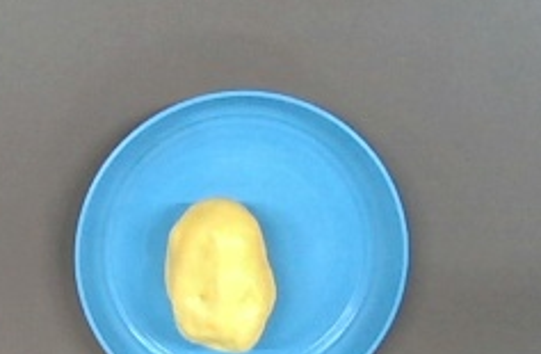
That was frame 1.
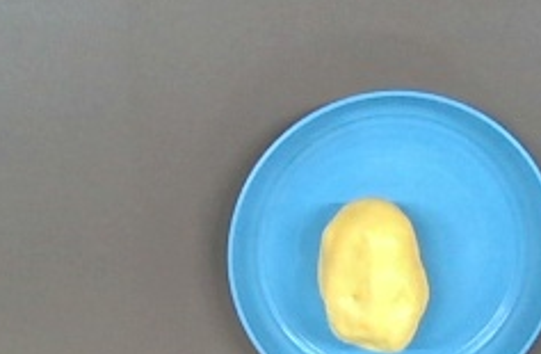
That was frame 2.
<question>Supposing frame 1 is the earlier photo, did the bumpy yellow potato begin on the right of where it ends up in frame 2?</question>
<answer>no</answer>
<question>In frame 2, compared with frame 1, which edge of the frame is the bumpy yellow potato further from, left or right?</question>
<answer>left</answer>
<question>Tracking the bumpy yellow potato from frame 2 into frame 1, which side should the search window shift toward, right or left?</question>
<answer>left</answer>
